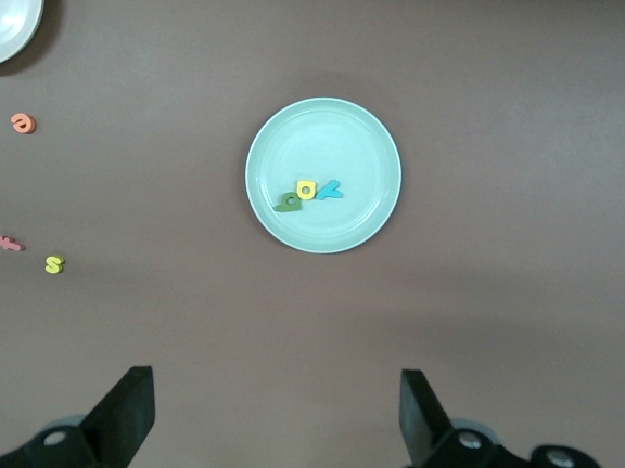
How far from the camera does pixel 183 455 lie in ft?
2.12

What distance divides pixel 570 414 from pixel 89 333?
71.3 cm

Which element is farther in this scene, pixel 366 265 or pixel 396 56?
pixel 366 265

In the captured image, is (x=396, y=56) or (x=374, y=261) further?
(x=374, y=261)

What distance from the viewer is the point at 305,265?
22.95 inches

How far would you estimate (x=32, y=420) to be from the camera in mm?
638

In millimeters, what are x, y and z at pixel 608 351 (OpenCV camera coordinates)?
(420, 167, 598)

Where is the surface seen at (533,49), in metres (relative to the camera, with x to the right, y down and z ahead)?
(0.279, -0.234, 0.524)

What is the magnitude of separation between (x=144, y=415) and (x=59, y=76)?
55.4 cm

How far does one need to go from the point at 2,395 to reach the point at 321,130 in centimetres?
62.0

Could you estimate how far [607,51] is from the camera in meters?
0.52

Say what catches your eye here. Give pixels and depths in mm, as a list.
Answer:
- green plate (328, 127): 539 mm

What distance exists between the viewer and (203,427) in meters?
0.64

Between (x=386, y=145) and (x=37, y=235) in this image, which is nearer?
(x=386, y=145)

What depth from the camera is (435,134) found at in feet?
1.79

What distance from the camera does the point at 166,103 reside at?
21.43 inches

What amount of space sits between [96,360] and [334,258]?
0.39m

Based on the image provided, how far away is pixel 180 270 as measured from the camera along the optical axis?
1.931 ft
